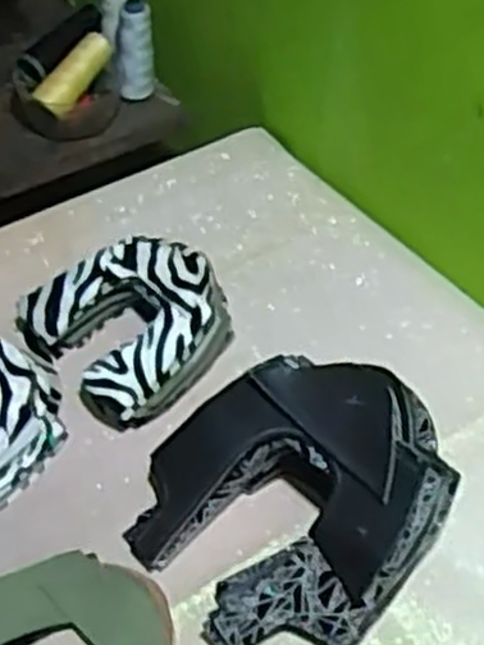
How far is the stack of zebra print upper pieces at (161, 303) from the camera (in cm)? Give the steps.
Endpoints: (42, 363), (209, 259)
Real size ≈ 17.1 cm
Apparent size = √((209 − 42)² + (363 − 259)²) = 197 px
Focal length ≈ 950 px
Depth = focal length × real size / apparent size = 950 × 17.1 / 197 = 82.5 cm
